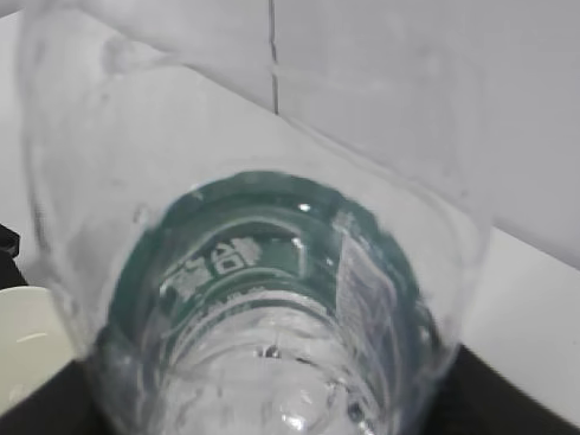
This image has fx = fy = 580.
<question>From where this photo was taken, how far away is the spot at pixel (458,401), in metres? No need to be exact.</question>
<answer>0.08 metres</answer>
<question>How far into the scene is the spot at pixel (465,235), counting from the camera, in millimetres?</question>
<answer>383 millimetres</answer>
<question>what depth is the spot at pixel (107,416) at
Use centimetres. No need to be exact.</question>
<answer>8 centimetres</answer>
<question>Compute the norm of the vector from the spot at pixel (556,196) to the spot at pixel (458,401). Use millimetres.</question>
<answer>321 millimetres</answer>
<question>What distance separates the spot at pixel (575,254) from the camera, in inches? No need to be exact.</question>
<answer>15 inches</answer>
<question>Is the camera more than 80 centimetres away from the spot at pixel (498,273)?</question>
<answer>no</answer>
